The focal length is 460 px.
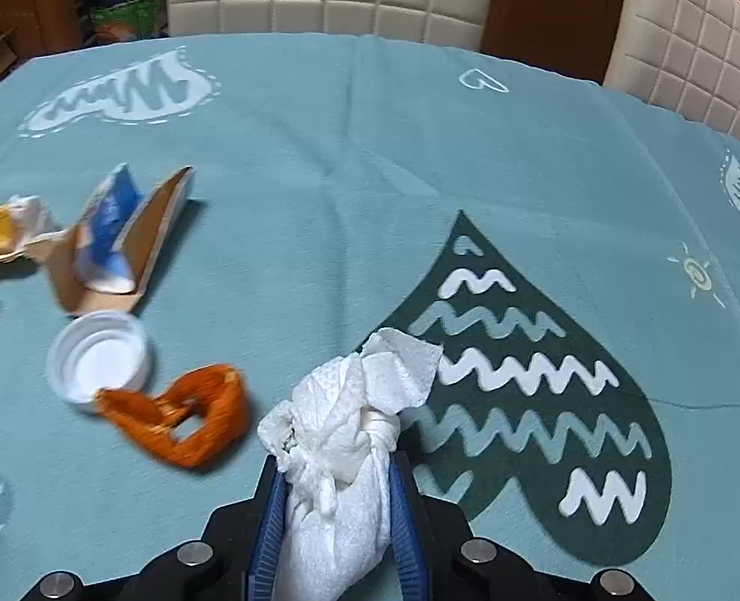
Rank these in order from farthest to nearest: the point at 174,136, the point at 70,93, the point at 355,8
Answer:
the point at 355,8, the point at 70,93, the point at 174,136

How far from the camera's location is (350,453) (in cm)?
10.9

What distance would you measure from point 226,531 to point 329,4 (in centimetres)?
57.0

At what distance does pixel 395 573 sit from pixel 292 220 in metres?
0.158

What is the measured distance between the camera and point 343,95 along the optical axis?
0.304 metres

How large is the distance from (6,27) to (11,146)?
6.935 ft

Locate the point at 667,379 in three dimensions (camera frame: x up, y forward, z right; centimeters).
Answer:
(-3.3, 18.2, 14.1)

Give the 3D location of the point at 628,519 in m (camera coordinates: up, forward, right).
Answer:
(-0.079, 0.139, 0.100)

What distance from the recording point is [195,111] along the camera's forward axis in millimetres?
277

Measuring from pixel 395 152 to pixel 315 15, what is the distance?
0.357 m

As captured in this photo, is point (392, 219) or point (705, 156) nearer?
point (392, 219)

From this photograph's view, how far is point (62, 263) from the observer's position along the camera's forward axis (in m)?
0.157

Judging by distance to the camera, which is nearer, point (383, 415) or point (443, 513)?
point (443, 513)

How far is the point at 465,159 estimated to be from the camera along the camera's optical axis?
0.872 ft

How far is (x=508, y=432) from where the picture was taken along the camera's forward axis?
157mm

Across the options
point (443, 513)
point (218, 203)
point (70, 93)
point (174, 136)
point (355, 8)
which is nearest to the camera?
point (443, 513)

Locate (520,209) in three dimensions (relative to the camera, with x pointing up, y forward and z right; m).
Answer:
(0.051, 0.241, 0.083)

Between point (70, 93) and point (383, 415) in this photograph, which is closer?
point (383, 415)

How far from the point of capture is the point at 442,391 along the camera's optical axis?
16.6 cm

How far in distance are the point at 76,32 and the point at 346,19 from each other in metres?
1.960

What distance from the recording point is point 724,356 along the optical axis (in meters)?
0.197

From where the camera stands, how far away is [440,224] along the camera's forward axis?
0.224m

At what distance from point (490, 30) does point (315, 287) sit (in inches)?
20.51
